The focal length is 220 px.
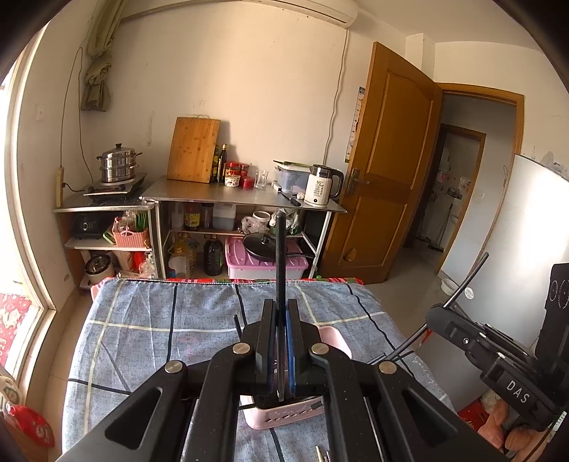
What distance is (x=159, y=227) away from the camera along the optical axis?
1080mm

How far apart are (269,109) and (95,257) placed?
62.79 inches

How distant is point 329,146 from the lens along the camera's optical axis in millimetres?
1542

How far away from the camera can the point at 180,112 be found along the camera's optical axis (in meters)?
1.145

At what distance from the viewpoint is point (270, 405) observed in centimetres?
22.1

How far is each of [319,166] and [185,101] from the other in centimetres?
100.7

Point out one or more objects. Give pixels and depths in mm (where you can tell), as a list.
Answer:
- wooden door (388, 160): 1324 mm
- blue checked cloth (160, 320): 408 mm
- thin black utensil (281, 249): 111 mm
- pink slotted basket (334, 341)

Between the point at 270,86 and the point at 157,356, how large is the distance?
1.599m

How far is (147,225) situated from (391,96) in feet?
5.726

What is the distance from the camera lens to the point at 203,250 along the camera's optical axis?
63.95 inches

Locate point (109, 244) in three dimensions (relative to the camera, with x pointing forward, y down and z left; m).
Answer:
(1.008, -0.025, 1.027)

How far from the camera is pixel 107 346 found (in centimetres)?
30.0

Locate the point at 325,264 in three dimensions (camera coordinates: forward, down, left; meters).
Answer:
(1.656, 0.124, -0.335)

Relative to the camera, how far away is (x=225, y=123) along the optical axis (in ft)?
4.190

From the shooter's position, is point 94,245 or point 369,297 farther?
point 94,245

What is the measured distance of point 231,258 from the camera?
4.500 ft

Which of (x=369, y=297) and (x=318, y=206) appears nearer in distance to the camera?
(x=369, y=297)

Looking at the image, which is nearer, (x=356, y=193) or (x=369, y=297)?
(x=369, y=297)
